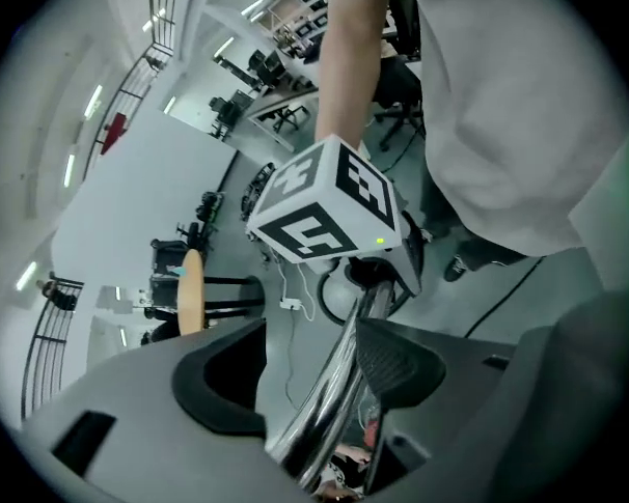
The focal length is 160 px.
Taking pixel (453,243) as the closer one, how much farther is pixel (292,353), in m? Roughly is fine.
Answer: 0.6 m
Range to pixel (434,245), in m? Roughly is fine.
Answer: 0.9 m
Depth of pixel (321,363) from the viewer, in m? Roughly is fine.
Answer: 1.2 m
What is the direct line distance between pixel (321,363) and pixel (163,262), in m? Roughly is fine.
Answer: 3.3 m
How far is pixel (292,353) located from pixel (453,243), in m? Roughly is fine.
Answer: 1.6 m
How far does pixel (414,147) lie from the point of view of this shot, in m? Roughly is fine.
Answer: 1.0 m
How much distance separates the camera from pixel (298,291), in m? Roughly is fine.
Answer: 1.5 m
